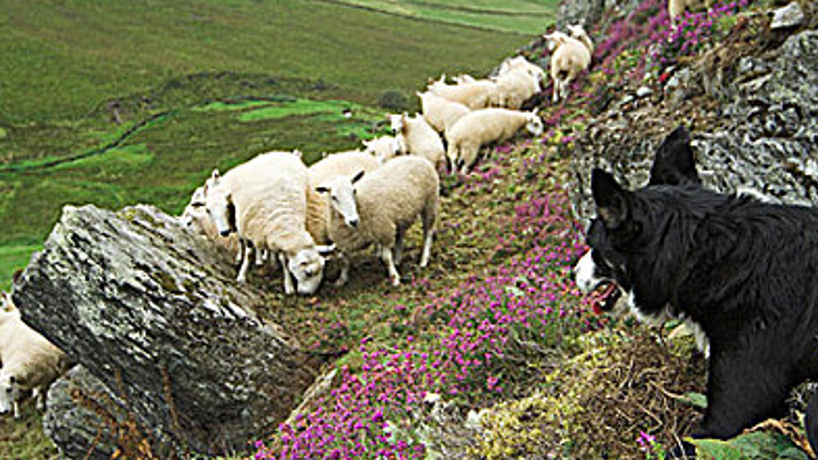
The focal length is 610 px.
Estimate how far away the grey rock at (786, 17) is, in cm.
589.8
